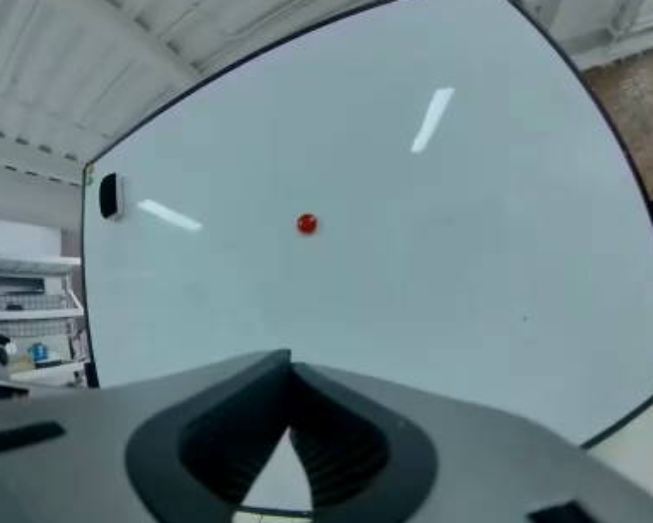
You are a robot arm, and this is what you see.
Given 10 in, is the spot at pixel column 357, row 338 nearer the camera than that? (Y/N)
N

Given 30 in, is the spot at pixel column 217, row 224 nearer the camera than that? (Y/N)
Y

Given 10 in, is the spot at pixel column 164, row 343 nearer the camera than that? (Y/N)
N

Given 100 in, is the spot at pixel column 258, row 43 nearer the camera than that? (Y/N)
Y

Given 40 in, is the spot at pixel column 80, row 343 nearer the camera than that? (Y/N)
N

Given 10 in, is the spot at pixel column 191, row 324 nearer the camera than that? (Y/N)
N

